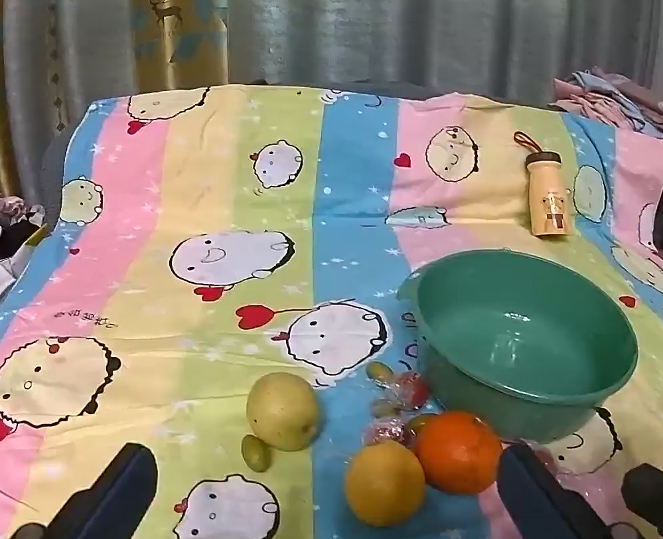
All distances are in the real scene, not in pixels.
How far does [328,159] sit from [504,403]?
472 millimetres

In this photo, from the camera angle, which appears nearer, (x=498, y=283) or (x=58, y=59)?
(x=498, y=283)

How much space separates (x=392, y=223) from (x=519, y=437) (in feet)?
1.38

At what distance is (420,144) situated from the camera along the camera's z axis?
623 mm

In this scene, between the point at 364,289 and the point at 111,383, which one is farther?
the point at 364,289

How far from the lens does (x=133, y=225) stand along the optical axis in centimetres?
59.5

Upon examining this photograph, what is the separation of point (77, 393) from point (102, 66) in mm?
909

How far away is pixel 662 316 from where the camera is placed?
1.460 feet

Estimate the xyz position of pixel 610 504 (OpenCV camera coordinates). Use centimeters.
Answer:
(21.9, 17.0, 21.9)

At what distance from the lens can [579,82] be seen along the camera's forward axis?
2.416ft

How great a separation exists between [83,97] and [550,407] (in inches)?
44.57

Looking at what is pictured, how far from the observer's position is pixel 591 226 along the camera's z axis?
0.67m

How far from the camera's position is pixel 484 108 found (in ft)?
2.04

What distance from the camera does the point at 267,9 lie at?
84.1 cm

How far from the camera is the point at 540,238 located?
60.5cm

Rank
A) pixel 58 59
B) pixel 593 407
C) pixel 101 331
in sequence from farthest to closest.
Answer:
pixel 58 59 → pixel 101 331 → pixel 593 407

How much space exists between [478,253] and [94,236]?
549mm

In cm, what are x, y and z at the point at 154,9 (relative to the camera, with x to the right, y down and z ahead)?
(-41.9, -65.3, 77.8)

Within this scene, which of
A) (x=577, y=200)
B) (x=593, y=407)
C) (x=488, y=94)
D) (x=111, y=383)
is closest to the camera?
(x=593, y=407)

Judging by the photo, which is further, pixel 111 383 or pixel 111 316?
pixel 111 316

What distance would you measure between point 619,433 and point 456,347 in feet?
0.61

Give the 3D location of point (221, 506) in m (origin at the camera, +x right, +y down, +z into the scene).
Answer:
(-0.078, 0.161, 0.239)

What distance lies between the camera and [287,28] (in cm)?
87.6
